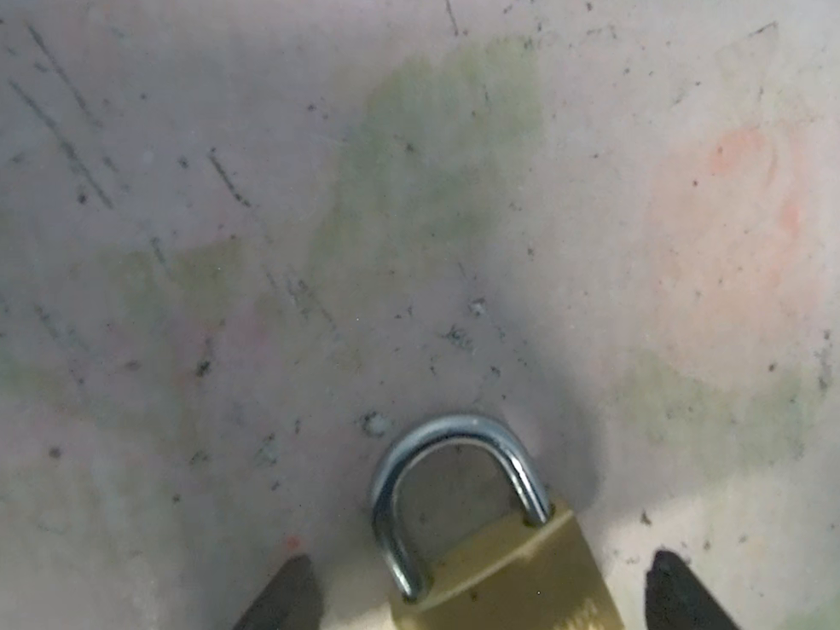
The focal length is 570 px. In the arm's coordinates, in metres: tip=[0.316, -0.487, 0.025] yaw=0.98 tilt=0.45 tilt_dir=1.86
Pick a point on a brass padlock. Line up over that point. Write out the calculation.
Brass padlock: at (504, 616)
Where the gripper would land: (464, 567)
Error right in the picture ≈ 0.006 m
Error up in the picture ≈ -0.009 m
Picture right, in the arm's axes = (cos(yaw), sin(yaw)) = (cos(0.98), sin(0.98)) = (0.557, 0.830)
Picture up, in the arm's axes = (-sin(yaw), cos(yaw)) = (-0.830, 0.557)
Move = error right × picture right + error up × picture up = 0.006 × (0.557, 0.830) + (-0.009) × (-0.830, 0.557) = (0.011, 0.000) m
New position = tip + move = (0.316, -0.487) + (0.011, 0.000) = (0.327, -0.487) m
Length of the move = √(0.011² + 0.000²) = 0.011 m
Lined up to begin with (within 0.02 m)? 0.011 < 0.02, so yes
